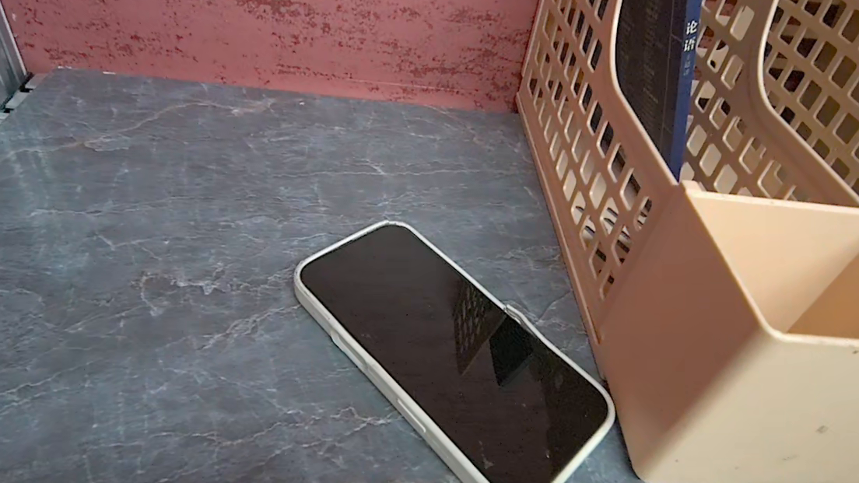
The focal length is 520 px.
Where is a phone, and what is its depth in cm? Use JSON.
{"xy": [491, 392], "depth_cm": 22.6}
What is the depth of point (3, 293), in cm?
24.3
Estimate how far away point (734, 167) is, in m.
0.284
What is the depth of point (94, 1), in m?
0.387
